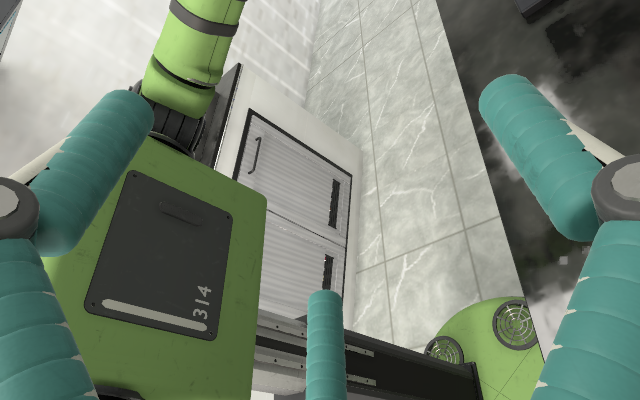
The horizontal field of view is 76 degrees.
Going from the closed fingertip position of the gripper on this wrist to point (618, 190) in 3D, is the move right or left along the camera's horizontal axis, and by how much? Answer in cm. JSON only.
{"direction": "right", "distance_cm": 4.8}

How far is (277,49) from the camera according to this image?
3036 millimetres

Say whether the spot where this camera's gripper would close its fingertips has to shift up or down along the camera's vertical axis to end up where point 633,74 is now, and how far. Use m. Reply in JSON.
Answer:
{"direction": "up", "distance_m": 0.167}

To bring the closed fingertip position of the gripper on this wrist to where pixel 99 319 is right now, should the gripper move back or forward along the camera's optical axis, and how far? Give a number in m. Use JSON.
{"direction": "forward", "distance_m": 0.226}

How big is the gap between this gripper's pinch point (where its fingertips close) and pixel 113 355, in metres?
0.315

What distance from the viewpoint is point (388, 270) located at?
1853mm

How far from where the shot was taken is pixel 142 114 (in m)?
0.105

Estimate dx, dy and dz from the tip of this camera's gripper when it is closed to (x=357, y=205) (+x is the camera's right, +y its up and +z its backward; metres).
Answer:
(0.197, -0.033, -2.023)

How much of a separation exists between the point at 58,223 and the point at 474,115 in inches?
29.56

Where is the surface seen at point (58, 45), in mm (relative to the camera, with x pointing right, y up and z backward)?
(-1218, 720, -1915)

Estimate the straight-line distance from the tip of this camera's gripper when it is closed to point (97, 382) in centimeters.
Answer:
31.5

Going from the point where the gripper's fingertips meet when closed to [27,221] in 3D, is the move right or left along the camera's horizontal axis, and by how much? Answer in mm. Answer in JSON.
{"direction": "left", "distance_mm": 48}

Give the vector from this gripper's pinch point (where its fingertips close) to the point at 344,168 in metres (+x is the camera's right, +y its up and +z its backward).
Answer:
(0.129, 0.161, -2.034)

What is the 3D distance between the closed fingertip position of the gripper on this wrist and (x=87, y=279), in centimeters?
31.8

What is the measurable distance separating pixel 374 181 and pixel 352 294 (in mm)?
605

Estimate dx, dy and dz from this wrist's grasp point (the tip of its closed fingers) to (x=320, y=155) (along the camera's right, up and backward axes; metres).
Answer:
(0.003, 0.217, -1.915)

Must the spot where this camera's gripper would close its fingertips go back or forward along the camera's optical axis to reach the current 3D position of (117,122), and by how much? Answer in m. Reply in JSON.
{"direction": "back", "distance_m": 0.034}

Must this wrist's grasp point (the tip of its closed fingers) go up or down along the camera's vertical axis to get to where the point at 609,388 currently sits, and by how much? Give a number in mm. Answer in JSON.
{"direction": "down", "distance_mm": 28}

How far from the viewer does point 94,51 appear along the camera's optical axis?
203.1 cm

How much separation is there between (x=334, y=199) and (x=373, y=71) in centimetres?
102.4
